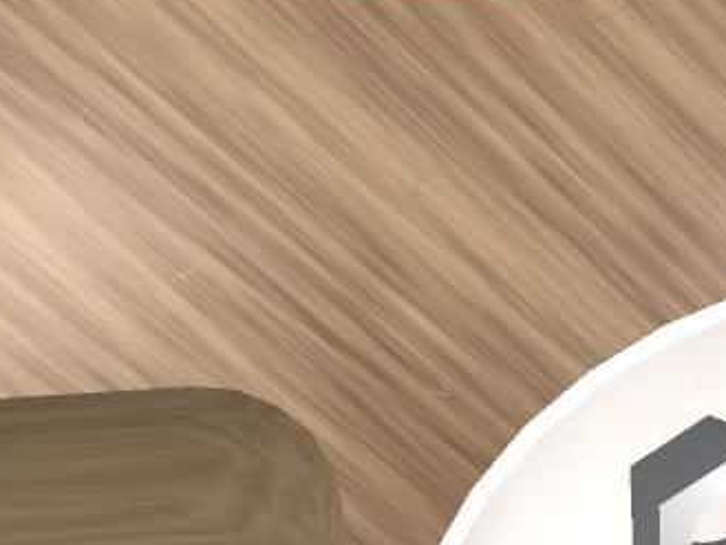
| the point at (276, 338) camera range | 7.6 inches. |
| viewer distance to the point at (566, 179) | 7.5 inches. |
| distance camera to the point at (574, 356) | 7.8 inches. |
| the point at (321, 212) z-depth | 7.4 inches. |
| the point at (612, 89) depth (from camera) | 7.3 inches. |
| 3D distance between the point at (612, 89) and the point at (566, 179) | 0.7 inches. |
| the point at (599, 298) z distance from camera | 7.7 inches. |
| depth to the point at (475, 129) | 7.3 inches. |
